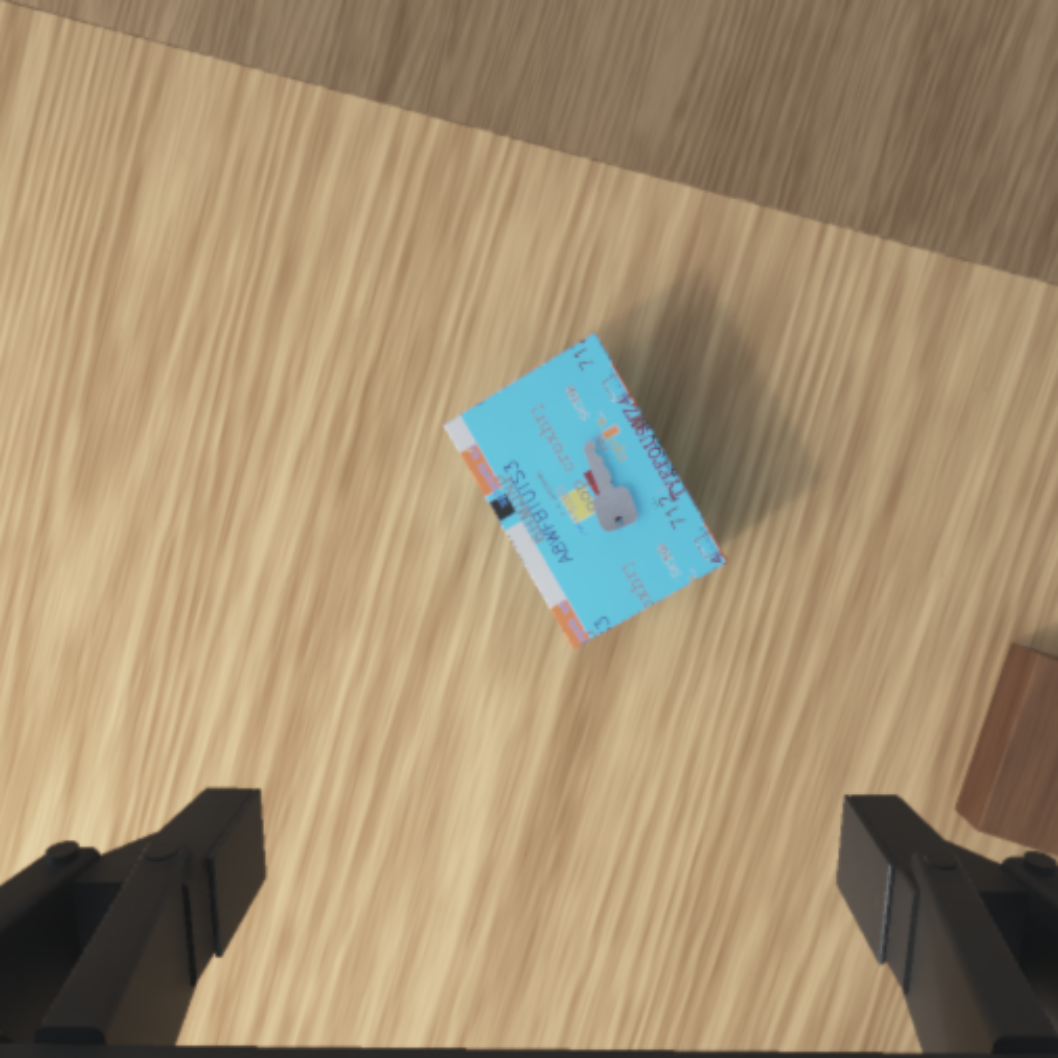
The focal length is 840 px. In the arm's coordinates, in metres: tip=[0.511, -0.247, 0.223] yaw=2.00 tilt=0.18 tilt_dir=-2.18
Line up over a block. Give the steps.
Block: pixel (1038, 749)
Going straight down, the gripper lands at: (604, 617)
Error right in the image ≈ 0.232 m
Error up in the image ≈ -0.072 m
Image right, in the arm's axes = (cos(yaw), sin(yaw)) = (cos(2.00), sin(2.00)) = (-0.416, 0.909)
Image up, in the arm's axes = (-sin(yaw), cos(yaw)) = (-0.909, -0.416)
Move = error right × image right + error up × image up = 0.232 × (-0.416, 0.909) + (-0.072) × (-0.909, -0.416) = (-0.031, 0.241) m
New position = tip + move = (0.511, -0.247) + (-0.031, 0.241) = (0.480, -0.006) m
Distance to move = √((-0.031)² + 0.241²) = 0.243 m
Lined up before the move (within 0.02 m)? 0.243 ≥ 0.02, so no
